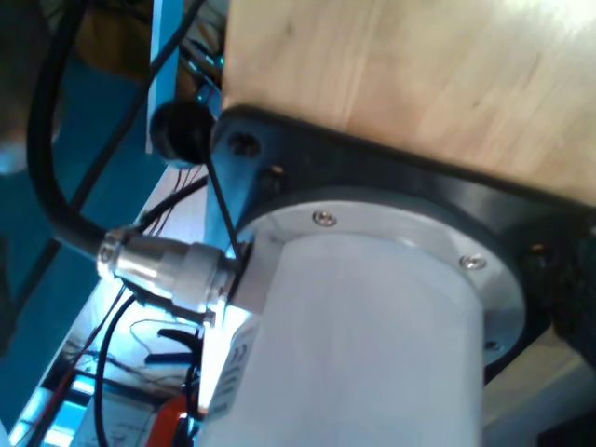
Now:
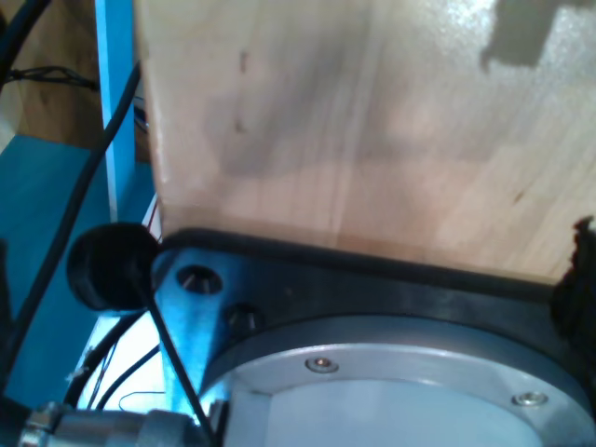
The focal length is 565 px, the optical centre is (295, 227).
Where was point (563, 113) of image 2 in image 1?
[508, 41]
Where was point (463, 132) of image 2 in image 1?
[440, 49]
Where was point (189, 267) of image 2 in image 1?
[238, 134]
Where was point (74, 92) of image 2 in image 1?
[126, 24]
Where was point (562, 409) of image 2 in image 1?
[496, 273]
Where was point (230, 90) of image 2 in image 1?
[287, 0]
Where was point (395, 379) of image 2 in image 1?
[374, 234]
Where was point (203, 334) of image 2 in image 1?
[241, 190]
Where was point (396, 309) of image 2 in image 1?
[382, 182]
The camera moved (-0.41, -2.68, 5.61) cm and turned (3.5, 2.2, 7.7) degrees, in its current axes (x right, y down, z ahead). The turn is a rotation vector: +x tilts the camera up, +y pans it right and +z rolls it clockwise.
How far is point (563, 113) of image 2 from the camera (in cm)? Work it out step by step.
Match in image 1: (508, 41)
Lens distortion: small
With the camera's turn undone = (508, 41) rotated by (-3.5, -2.2, -7.7) degrees = (456, 56)
Parallax in x = 456 - 563 = -107 px
Pixels from centre = 456 - 295 = 161 px
Depth = (focal length · move right - pixels from centre · move ahead) / parallax = (565 · (-0.41) - 161 · 5.61) / (-107) = (-231.65 - 903.21) / (-107) = -1134.86 / (-107) = 10.6 cm
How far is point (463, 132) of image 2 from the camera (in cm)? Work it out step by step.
Match in image 1: (440, 49)
Lens distortion: small
With the camera's turn undone = (440, 49) rotated by (-3.5, -2.2, -7.7) degrees = (393, 72)
Parallax in x = 393 - 463 = -70 px
Pixels from centre = 393 - 295 = 98 px
Depth = (focal length · move right - pixels from centre · move ahead) / parallax = (565 · (-0.41) - 98 · 5.61) / (-70) = (-231.65 - 549.78) / (-70) = -781.43 / (-70) = 11.2 cm
